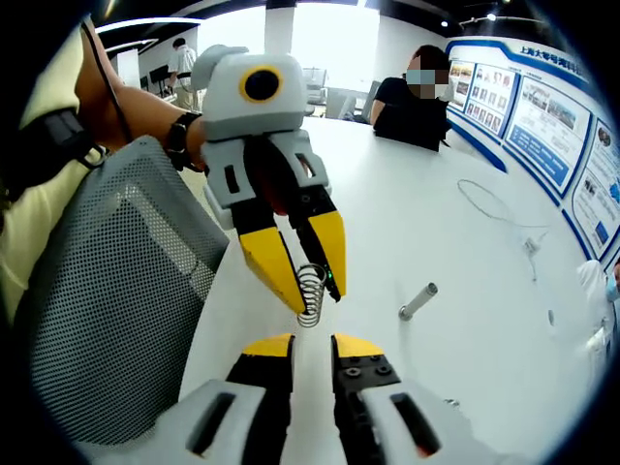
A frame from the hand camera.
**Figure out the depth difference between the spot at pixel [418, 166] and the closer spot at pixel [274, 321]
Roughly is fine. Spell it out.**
Ten inches

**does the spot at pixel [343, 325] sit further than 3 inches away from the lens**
Yes

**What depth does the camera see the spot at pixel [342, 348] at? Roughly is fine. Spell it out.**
Three inches

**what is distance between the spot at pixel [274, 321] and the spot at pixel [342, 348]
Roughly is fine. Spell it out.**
Four inches

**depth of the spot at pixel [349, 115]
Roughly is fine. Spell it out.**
Forty-five inches

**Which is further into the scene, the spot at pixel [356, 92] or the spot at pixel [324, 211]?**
The spot at pixel [356, 92]

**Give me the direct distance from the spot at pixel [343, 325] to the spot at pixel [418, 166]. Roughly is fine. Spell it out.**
Seventeen inches

